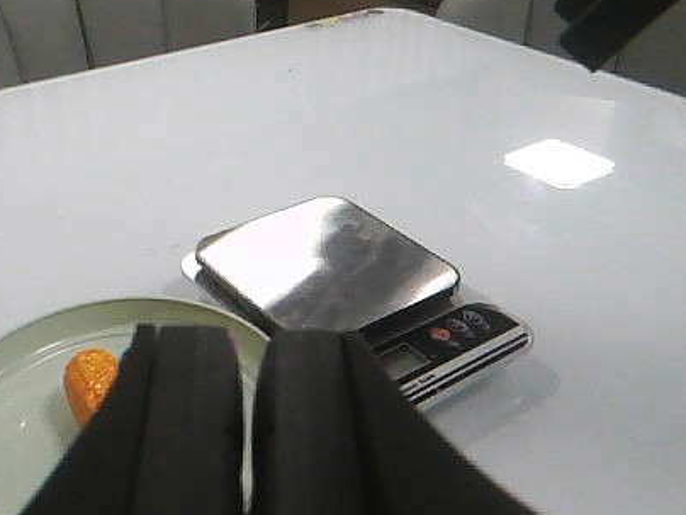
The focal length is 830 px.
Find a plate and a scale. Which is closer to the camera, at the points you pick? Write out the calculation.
Plate: at (4, 427), depth ≈ 45.7 cm
Scale: at (313, 265), depth ≈ 55.0 cm
Comparison: 45.7 < 55.0
Closer to the camera: plate
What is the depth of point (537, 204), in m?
0.701
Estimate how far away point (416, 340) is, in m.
0.504
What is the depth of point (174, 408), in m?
0.093
